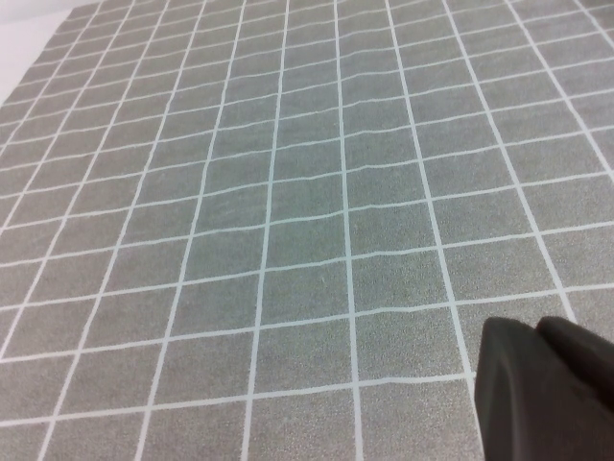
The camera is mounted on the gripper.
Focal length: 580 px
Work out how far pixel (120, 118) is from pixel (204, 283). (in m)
0.238m
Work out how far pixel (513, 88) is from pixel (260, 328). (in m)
0.242m
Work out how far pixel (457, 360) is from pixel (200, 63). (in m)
0.397m
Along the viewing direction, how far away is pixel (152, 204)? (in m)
0.398m
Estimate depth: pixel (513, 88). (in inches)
15.5in
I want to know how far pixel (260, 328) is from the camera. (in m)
0.295m
